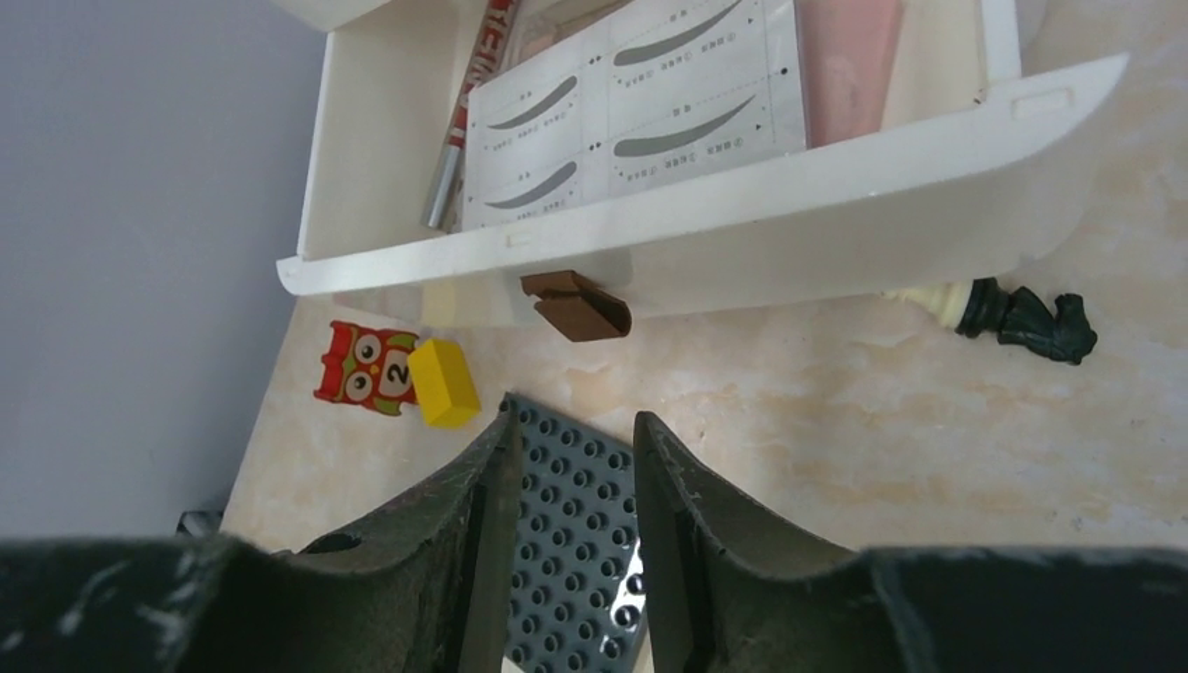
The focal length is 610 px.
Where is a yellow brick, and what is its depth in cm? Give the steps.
Location: (443, 384)
Edges: (428, 339), (456, 426)
Size in pixels = √((456 - 428)² + (426 - 339)²) = 91 px
Real size ≈ 5.6 cm
Depth = focal length · real size / size in pixels = 610 · 5.6 / 91 = 37.5 cm
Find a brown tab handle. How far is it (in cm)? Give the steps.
Location: (579, 309)
Edges: (527, 276), (622, 337)
Size in pixels = √((622 - 527)² + (337 - 276)²) = 113 px
Real size ≈ 3.8 cm
Depth = focal length · real size / size in pixels = 610 · 3.8 / 113 = 20.5 cm
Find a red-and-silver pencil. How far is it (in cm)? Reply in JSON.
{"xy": [451, 157], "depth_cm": 28.3}
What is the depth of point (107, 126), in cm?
44.2
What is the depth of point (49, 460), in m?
0.467
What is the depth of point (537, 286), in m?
0.185
